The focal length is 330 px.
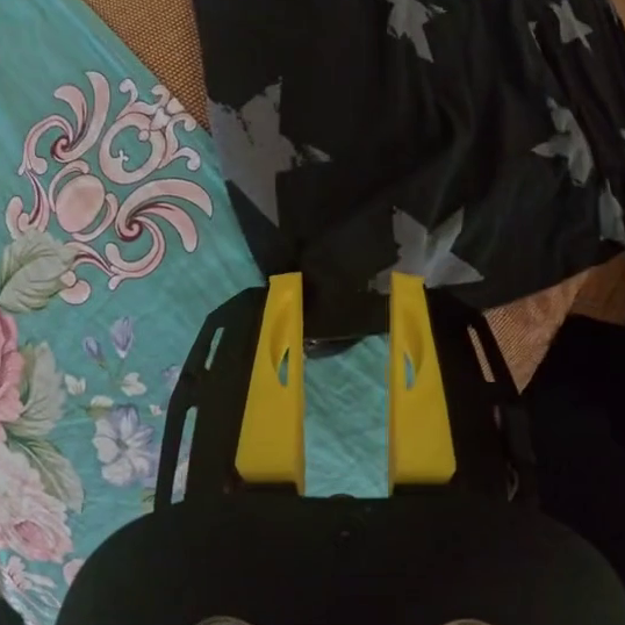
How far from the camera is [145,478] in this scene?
181mm

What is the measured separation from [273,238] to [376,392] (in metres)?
0.114

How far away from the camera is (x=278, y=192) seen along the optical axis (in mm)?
161

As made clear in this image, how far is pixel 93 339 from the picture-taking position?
0.158 meters

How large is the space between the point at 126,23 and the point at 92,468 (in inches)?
10.22

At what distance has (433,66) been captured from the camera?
16.0 cm

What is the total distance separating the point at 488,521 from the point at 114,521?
24.4 cm

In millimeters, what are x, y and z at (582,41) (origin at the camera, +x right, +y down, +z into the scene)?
(252, -257, 172)

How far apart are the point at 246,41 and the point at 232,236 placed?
10.6 cm

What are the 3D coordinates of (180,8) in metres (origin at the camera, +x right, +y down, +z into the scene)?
(-0.079, -0.162, 0.124)

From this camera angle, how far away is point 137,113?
0.137 metres

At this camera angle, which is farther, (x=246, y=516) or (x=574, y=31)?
(x=574, y=31)

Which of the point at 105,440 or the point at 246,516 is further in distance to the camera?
the point at 105,440

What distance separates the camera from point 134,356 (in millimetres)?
165

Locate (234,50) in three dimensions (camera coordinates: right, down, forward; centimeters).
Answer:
(-4.6, -13.5, 13.6)

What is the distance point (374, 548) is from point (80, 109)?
21.0 cm

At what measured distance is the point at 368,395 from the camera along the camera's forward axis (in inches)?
7.98

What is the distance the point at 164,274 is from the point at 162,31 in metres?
0.133

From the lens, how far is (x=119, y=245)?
150 millimetres

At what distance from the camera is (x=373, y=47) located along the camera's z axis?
149mm
